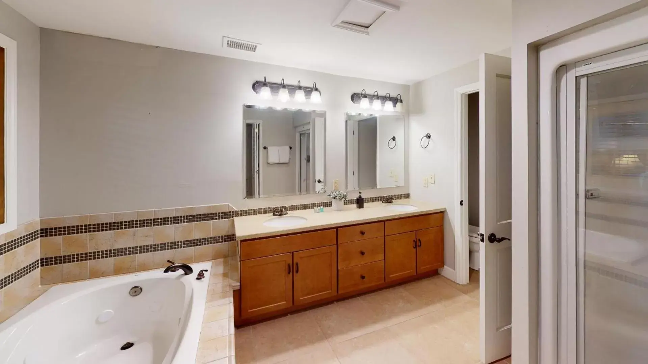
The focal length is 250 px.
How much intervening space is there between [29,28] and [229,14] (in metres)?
1.39

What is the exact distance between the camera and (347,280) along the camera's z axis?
2387 millimetres

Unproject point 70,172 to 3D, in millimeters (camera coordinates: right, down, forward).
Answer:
(-1944, -76, 1936)

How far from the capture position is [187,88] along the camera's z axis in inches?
88.2

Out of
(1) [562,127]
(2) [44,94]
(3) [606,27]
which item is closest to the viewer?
(3) [606,27]

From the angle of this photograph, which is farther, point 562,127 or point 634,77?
point 562,127

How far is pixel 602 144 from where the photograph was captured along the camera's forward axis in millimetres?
1074

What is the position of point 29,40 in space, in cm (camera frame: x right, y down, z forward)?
(-202, -97, 173)

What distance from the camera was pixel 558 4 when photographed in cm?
107

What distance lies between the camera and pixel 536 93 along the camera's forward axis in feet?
4.02

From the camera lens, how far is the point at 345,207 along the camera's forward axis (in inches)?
114

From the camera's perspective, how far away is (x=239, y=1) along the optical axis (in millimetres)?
1547

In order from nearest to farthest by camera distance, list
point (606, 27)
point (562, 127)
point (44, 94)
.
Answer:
point (606, 27)
point (562, 127)
point (44, 94)

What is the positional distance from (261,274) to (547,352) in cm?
179

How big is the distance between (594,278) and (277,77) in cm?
267

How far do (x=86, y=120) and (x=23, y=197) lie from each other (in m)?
0.67

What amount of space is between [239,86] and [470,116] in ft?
10.0

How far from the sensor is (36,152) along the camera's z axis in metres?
1.82

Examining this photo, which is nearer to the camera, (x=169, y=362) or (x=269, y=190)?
(x=169, y=362)

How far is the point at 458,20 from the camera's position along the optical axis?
179 centimetres

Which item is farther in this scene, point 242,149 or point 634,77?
point 242,149

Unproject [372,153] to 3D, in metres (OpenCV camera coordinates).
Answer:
(0.60, -0.35, 3.11)

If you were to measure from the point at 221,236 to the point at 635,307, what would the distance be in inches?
102
